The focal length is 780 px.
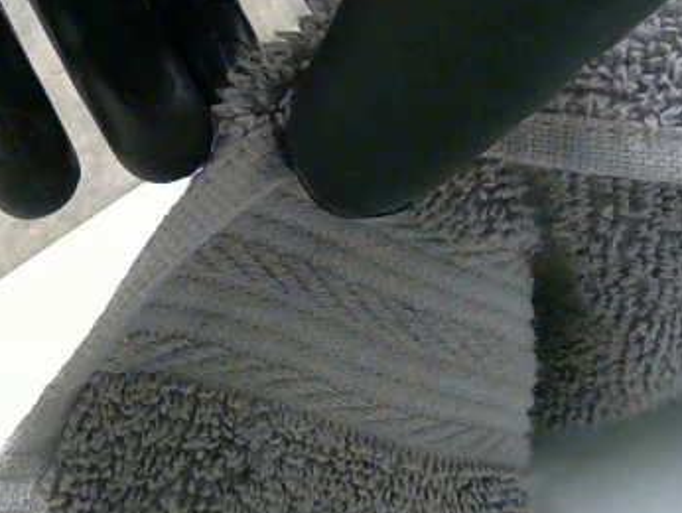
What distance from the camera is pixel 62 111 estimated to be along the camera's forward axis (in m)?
0.639

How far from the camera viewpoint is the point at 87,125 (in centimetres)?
64.9

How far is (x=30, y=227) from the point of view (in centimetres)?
65.3

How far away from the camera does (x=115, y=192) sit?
2.211 ft

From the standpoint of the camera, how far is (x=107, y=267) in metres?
0.536
